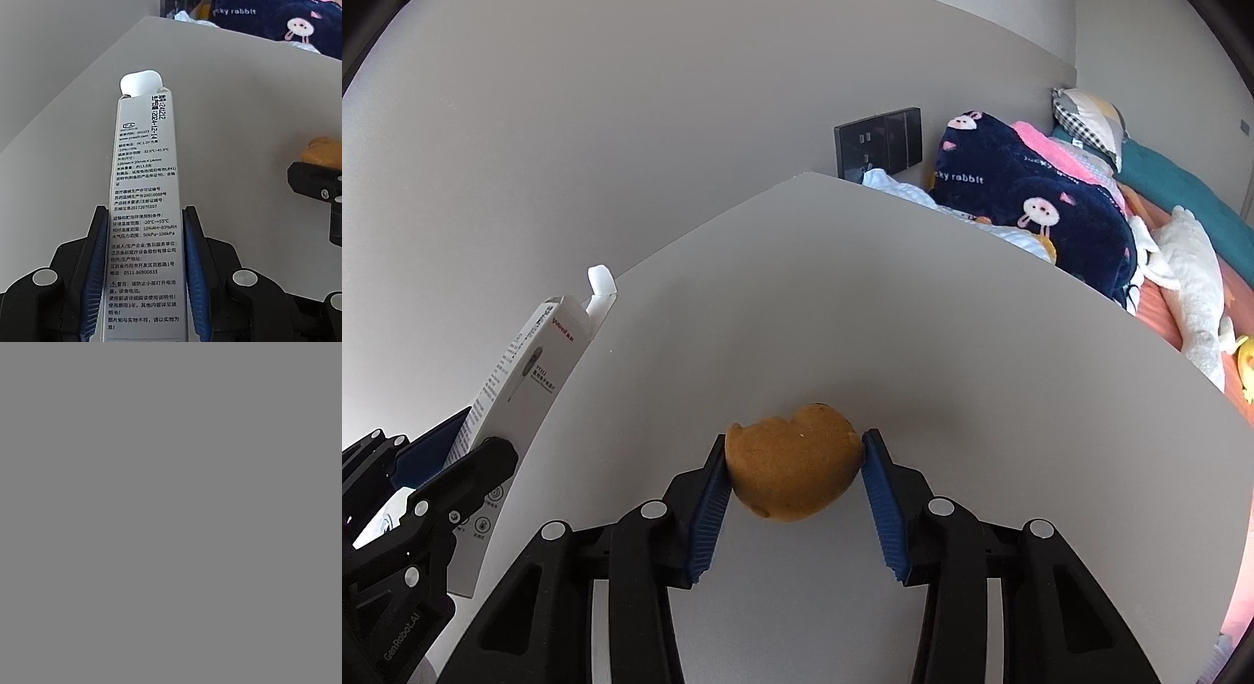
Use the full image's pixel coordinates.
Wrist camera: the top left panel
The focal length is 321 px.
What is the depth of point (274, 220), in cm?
18.1
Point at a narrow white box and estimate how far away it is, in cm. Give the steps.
Location: (144, 257)
Opposite edges: (108, 251), (183, 251)
Size in the image = 183 - 108 = 75 px
Real size ≈ 2.5 cm
Distance = focal length * real size / size in the image = 321 * 2.5 / 75 = 10.7 cm
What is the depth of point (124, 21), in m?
0.342
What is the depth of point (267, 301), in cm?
6.7
